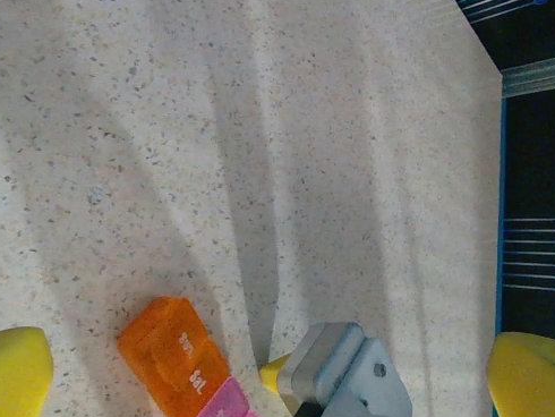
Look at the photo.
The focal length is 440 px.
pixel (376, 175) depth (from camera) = 16.7 inches.
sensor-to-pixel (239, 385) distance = 11.1 inches.
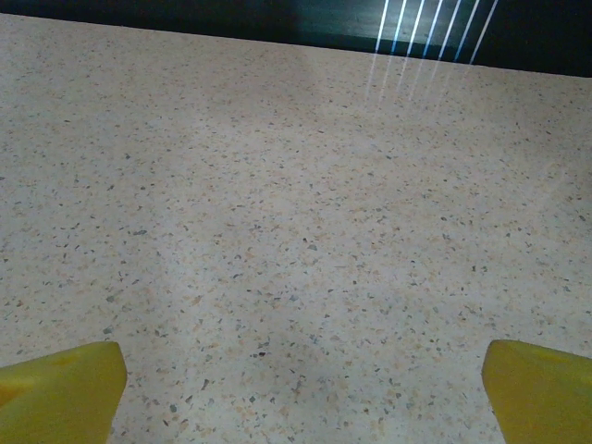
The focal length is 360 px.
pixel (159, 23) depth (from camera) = 16.5 inches.
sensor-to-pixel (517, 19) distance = 15.0 inches.
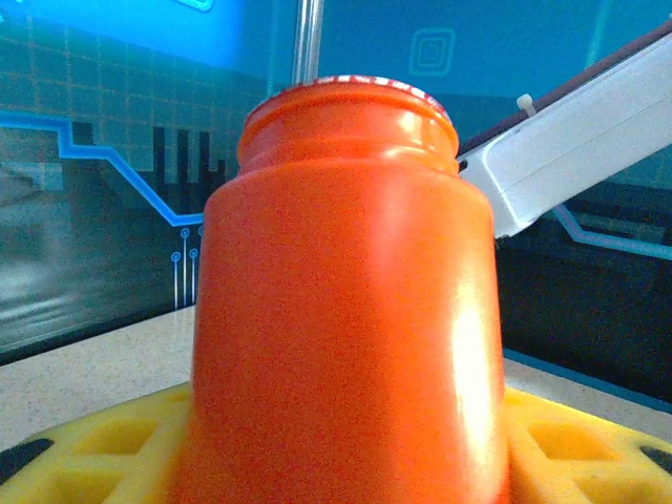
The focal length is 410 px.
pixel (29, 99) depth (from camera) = 18.6 inches.
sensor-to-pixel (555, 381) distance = 23.5 inches.
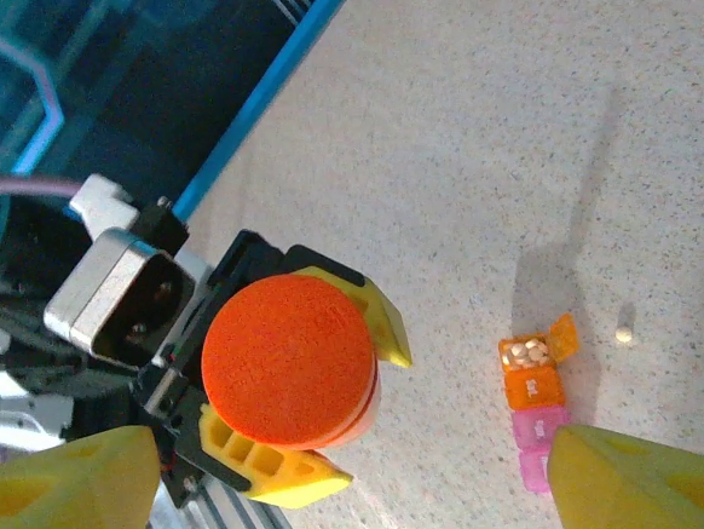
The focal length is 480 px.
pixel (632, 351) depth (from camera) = 13.9 inches.
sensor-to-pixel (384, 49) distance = 24.8 inches.
